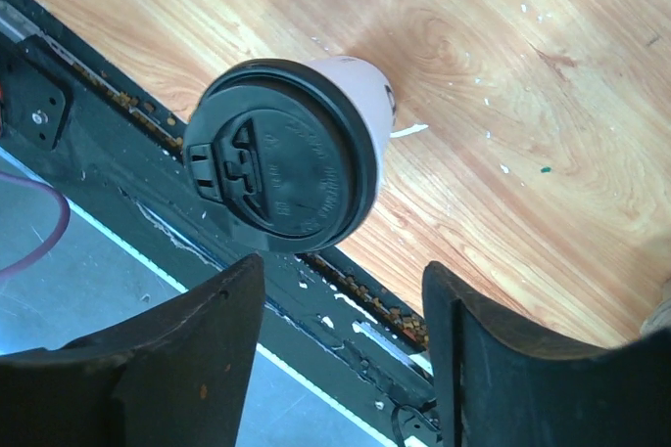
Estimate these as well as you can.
Q: Tell me the along-axis distance from the gripper's tips to the black lid at [281, 162]. (in centimetres) Tell me briefly.
A: Estimated 4.7 centimetres.
Q: Does the end effector need a leftward or rightward shift to align with the black lid at [281, 162]? Tell me briefly.
A: Left, as far as I can tell.
